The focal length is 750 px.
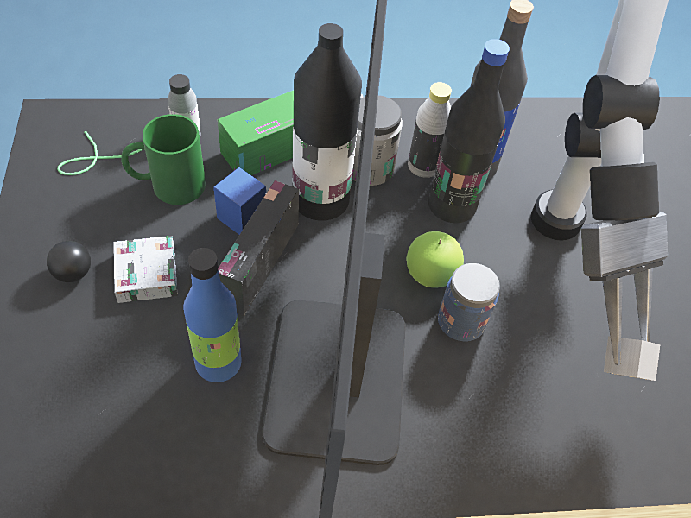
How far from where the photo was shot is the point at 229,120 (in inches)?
44.75

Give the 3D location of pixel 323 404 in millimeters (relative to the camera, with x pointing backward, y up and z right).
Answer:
(-948, -183, -28)

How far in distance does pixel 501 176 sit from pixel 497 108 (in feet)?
0.788

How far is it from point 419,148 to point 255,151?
9.83 inches

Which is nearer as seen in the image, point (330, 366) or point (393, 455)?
point (393, 455)

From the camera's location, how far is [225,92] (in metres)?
2.342

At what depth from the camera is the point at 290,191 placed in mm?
1051

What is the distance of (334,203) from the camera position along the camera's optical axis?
110.5cm

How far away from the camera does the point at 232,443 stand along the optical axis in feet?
3.021

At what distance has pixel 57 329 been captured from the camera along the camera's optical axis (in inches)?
39.20

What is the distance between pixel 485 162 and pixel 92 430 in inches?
24.47

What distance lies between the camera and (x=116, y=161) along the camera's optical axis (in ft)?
3.845

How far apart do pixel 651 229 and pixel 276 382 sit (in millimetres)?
493

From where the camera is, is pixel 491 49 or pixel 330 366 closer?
pixel 491 49

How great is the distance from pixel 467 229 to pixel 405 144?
19.2cm

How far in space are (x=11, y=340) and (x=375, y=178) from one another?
1.843 ft

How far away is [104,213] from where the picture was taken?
111.2 centimetres

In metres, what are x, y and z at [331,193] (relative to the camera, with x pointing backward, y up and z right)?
(-1.084, 0.094, -0.021)

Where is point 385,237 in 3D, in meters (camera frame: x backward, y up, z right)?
(-1.120, 0.031, 0.060)

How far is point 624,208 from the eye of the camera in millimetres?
835
